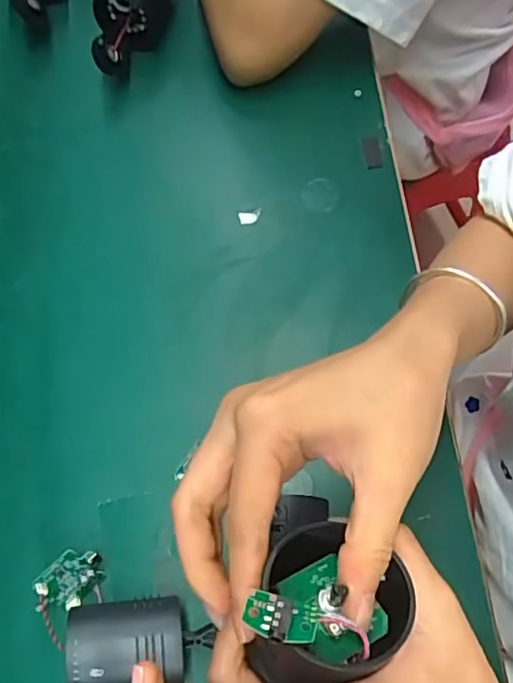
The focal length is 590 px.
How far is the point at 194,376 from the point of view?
17.52 inches

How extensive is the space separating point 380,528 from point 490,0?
0.633 meters

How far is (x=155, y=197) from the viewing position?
0.522 meters

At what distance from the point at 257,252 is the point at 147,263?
0.091 m

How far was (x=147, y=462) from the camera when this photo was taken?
0.421m

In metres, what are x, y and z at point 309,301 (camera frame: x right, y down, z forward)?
(0.042, -0.028, 0.468)

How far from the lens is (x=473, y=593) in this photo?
18.74 inches

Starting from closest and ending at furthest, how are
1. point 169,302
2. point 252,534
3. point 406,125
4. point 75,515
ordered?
1. point 252,534
2. point 75,515
3. point 169,302
4. point 406,125

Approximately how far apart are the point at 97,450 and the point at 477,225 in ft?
0.998

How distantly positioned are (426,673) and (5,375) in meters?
0.372

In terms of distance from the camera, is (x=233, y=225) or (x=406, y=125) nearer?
(x=233, y=225)

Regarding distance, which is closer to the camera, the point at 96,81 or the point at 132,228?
the point at 132,228

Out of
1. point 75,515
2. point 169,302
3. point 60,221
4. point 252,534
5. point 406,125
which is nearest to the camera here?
point 252,534

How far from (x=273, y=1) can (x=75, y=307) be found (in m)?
0.276

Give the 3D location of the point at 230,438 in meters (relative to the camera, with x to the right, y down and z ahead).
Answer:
(-0.010, 0.038, 0.221)

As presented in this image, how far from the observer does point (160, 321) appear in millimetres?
468

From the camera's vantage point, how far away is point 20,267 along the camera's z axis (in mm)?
504

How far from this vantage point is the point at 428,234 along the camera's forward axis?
1357mm

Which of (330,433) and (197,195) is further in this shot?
(197,195)

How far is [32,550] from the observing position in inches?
15.41

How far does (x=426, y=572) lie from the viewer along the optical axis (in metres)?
0.212

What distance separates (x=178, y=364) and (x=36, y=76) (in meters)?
0.330

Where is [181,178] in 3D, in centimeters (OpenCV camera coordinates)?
(-6.3, -13.4, 52.7)
